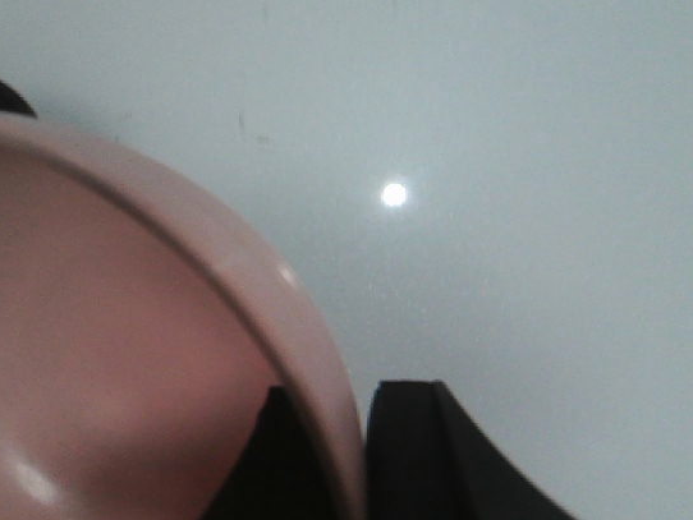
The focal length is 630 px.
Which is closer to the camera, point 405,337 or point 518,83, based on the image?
point 405,337

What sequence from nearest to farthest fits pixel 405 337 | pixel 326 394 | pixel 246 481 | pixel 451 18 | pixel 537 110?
pixel 246 481, pixel 326 394, pixel 405 337, pixel 537 110, pixel 451 18

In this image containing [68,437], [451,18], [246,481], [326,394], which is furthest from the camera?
[451,18]

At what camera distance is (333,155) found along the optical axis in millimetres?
378

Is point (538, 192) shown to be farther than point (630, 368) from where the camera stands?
Yes

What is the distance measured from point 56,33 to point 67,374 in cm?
36.1

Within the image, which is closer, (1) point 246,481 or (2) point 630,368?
(1) point 246,481

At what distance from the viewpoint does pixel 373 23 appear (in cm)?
42.0

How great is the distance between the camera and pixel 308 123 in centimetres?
38.9

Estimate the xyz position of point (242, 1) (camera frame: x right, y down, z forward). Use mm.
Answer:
(-72, -178, 437)

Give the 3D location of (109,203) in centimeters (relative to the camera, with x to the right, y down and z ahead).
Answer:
(-5.0, -1.2, 13.3)

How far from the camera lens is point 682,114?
1.222 feet

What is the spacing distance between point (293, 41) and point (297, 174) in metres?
0.104

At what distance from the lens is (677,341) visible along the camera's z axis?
0.317 m

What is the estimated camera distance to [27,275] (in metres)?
0.148

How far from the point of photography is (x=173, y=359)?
0.505ft

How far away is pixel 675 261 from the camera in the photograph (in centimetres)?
33.5

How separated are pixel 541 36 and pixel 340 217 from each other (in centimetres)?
17.9

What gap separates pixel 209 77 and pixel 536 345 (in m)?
0.262

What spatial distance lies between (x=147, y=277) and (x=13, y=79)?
34.9 centimetres

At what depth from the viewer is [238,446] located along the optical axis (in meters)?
0.150

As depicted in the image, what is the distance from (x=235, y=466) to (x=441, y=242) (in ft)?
0.882

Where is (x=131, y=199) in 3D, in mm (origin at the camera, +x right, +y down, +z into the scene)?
(-43, -12, 127)
